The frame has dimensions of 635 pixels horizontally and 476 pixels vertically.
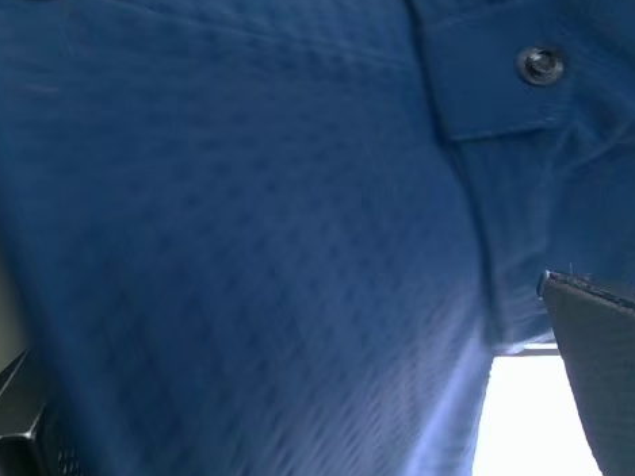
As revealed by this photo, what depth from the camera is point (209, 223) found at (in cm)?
7.4

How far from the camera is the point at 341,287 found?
0.09 m

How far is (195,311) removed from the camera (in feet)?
0.23

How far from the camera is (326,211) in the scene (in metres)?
0.09

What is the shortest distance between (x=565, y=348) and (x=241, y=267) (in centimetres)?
6.0

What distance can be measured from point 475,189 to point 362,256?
0.167 ft

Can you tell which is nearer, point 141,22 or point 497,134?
point 141,22

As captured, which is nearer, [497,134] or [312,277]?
[312,277]

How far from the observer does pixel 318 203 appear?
92 mm

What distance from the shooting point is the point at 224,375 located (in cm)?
7.0

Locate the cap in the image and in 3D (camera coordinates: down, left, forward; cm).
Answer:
(249, 198), at (-0.6, 1.0, 8.0)

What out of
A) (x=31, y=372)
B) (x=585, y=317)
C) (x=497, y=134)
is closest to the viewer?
(x=31, y=372)

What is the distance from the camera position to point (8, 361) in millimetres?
69

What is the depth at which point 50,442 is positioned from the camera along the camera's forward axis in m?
0.06

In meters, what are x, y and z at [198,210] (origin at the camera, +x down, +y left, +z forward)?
(-0.004, 0.017, 0.073)

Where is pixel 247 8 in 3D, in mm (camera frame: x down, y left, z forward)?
(-39, 12, 90)

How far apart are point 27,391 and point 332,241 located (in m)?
0.05

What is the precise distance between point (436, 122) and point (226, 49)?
65 millimetres
